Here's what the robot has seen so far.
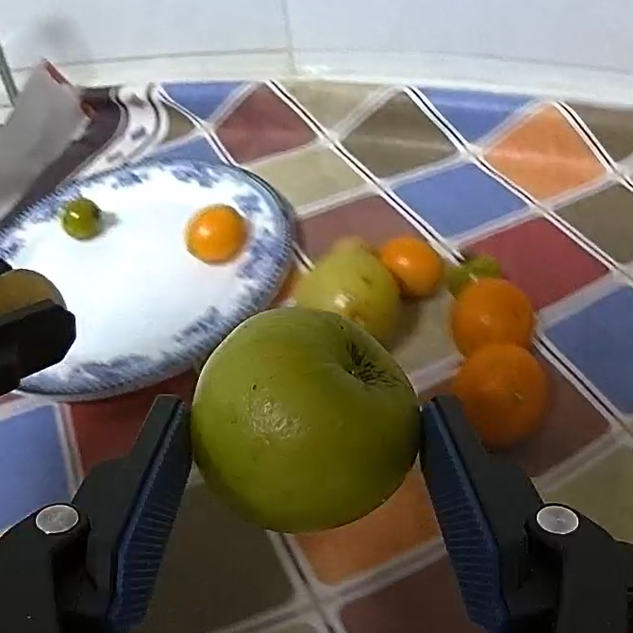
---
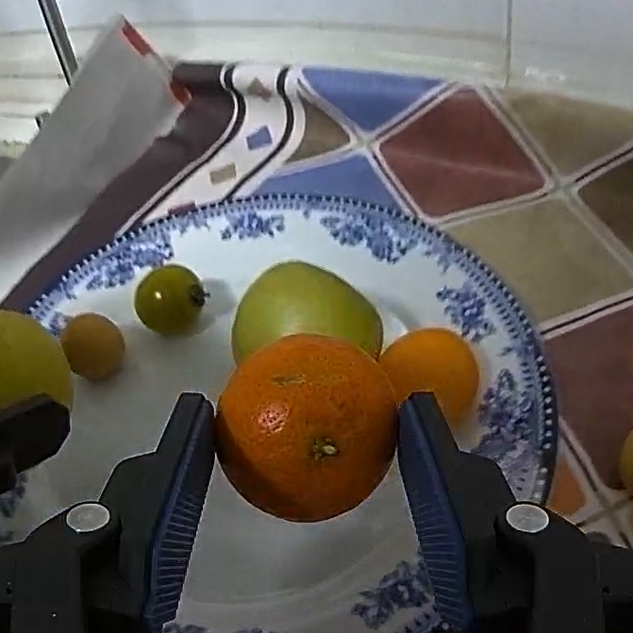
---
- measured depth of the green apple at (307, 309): 17.8 centimeters
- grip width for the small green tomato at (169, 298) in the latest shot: 2.8 centimeters
